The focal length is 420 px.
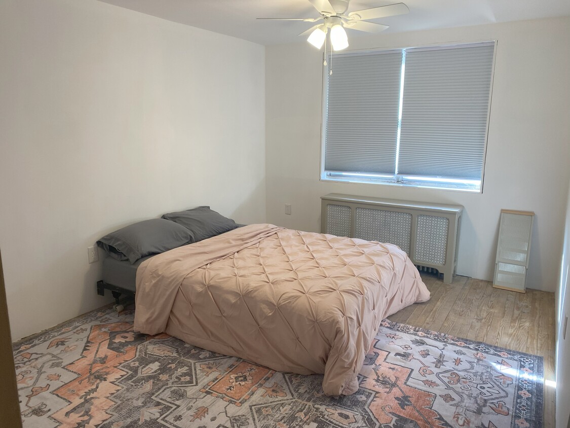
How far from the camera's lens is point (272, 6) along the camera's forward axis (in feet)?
10.8

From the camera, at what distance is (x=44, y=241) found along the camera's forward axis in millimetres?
2992

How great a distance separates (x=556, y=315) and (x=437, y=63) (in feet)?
8.33

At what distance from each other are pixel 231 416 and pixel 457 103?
352cm

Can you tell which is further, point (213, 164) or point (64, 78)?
point (213, 164)

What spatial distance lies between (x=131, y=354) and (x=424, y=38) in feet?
12.6

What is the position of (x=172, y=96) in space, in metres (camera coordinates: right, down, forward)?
(-1.06, -1.10, 3.92)

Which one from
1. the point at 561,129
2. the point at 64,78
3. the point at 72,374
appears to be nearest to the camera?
the point at 72,374

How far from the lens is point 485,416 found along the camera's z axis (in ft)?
7.29

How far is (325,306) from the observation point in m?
2.47

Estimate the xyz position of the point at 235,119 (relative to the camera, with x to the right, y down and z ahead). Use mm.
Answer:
(-561, -1067, 4738)

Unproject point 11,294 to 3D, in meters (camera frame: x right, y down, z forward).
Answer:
(-1.85, 0.55, 2.83)

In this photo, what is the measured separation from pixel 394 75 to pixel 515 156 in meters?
1.45

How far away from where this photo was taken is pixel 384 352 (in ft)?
9.28

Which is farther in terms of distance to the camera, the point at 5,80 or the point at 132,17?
the point at 132,17

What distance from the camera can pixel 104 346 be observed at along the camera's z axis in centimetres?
286

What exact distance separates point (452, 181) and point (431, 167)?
26 centimetres

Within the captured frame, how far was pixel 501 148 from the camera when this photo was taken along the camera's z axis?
3.95 meters

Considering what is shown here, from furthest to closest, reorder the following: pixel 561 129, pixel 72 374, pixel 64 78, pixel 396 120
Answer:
pixel 396 120 > pixel 561 129 > pixel 64 78 > pixel 72 374

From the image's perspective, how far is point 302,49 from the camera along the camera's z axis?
482 cm

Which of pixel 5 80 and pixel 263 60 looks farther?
pixel 263 60

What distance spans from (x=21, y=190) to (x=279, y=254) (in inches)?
73.3

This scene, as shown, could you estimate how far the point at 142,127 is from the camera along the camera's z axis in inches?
144
